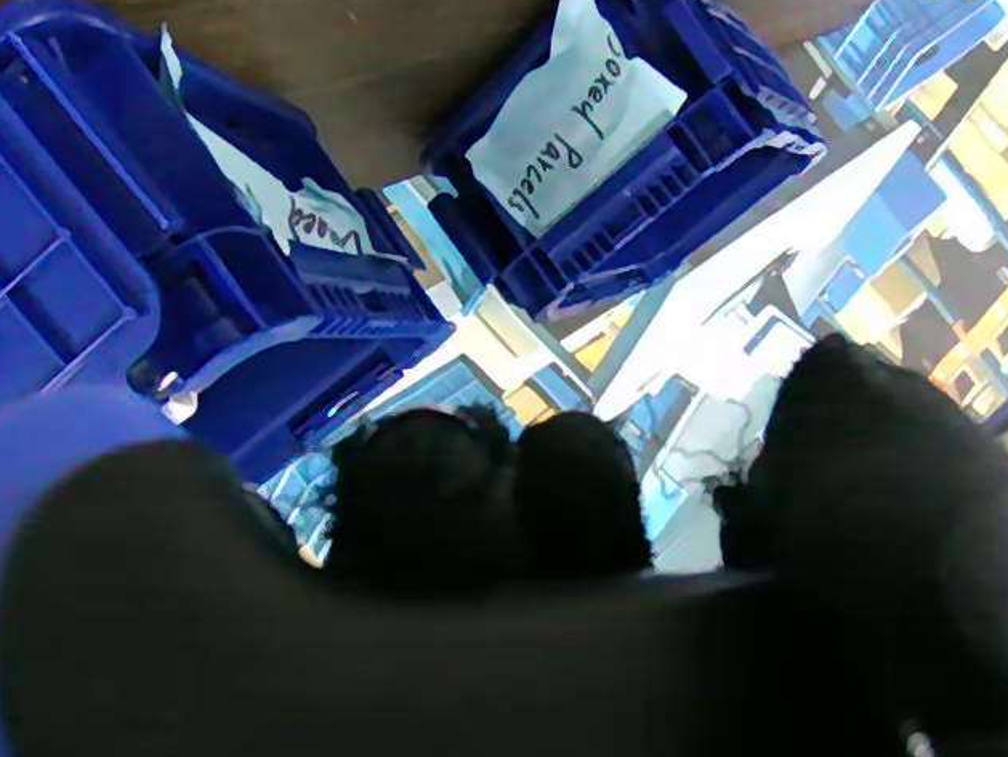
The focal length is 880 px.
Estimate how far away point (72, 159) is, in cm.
25.5
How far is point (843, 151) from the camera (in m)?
1.018
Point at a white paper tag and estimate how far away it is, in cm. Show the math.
Location: (590, 105)
Edges: (480, 183), (623, 49)
Apparent size = sqrt((623 - 480)^2 + (183 - 49)^2) = 196 px
Real size: about 12.4 cm
Depth = focal length * real size / apparent size = 880 * 12.4 / 196 = 55.7 cm
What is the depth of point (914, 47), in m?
1.084
